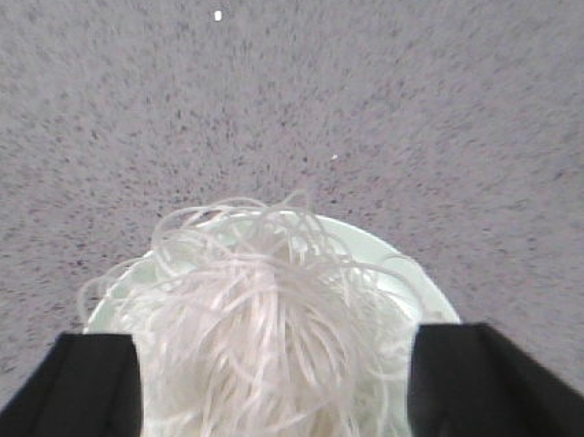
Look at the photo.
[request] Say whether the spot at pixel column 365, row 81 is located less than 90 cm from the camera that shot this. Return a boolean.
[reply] True
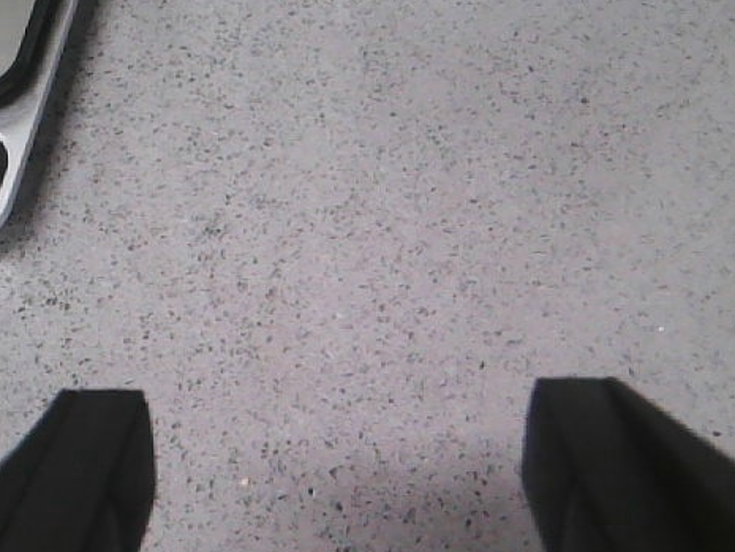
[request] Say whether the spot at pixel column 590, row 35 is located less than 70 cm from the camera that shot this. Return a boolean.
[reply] True
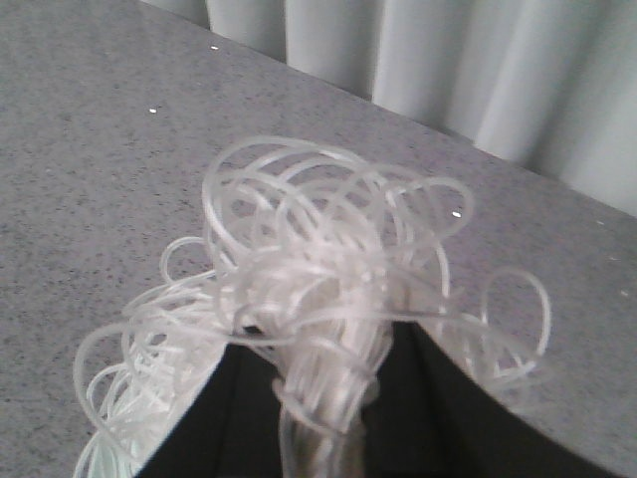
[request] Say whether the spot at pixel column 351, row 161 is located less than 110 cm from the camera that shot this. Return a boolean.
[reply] True
